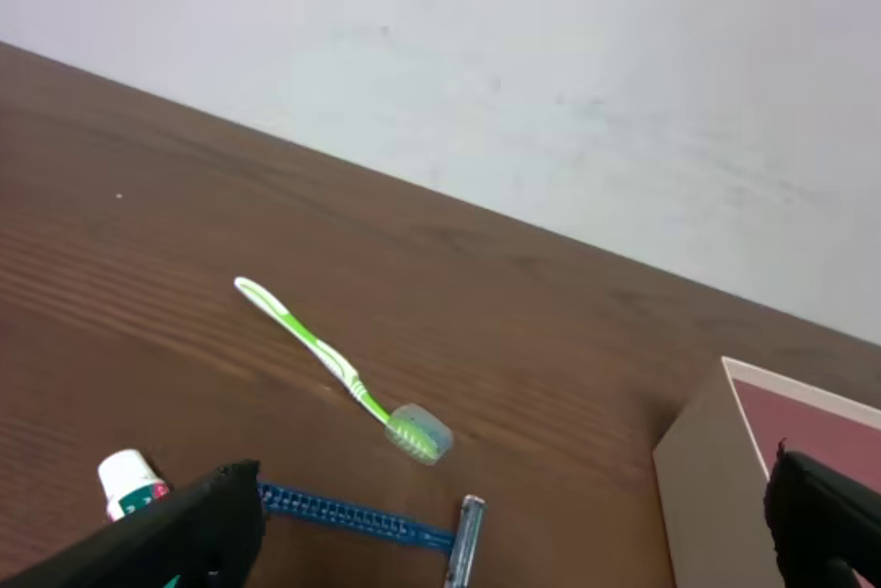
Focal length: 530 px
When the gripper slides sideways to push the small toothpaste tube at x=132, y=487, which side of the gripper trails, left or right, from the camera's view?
right
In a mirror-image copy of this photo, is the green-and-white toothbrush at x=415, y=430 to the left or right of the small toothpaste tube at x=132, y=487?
left
